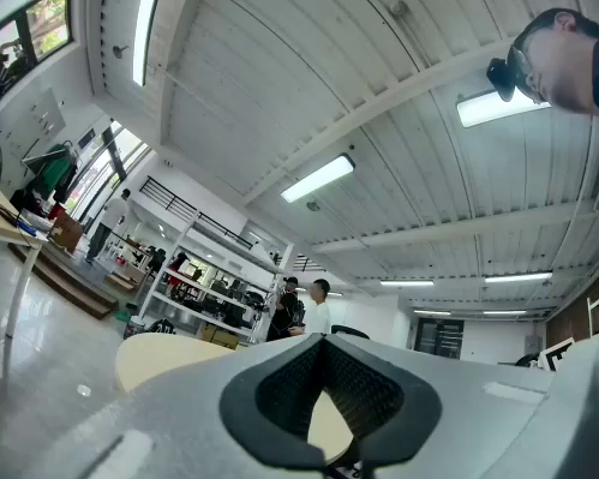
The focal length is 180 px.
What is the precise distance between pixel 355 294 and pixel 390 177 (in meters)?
4.484

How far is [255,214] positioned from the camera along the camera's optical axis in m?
3.598

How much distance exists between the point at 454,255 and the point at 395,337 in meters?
2.905

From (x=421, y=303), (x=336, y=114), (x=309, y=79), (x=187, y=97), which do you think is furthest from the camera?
(x=421, y=303)

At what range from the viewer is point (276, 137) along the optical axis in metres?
2.051

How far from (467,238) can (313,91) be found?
111.76 inches

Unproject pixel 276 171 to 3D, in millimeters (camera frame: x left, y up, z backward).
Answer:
(312, 912, -2355)

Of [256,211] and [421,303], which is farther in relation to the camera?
[421,303]

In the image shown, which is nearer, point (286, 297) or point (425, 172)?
point (425, 172)

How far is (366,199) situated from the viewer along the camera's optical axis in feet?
7.905

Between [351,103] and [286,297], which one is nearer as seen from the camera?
[351,103]

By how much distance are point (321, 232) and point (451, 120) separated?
2.878 metres

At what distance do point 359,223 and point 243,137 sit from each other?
2.199 meters

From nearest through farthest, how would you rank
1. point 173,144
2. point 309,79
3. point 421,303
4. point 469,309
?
point 309,79
point 173,144
point 469,309
point 421,303

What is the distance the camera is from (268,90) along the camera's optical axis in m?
1.547

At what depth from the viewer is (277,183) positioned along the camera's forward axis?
2.789m

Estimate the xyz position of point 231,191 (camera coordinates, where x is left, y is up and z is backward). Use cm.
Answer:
(132.2, 92.4, -338.9)

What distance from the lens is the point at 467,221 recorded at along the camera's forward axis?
181.5 centimetres

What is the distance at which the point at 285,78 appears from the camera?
1390 mm

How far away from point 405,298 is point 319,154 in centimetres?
477.5

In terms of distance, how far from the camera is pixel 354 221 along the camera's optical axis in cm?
294.2

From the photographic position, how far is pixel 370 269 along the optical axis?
14.228ft

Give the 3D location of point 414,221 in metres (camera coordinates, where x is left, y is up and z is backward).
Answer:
(-1.678, 0.279, -2.345)
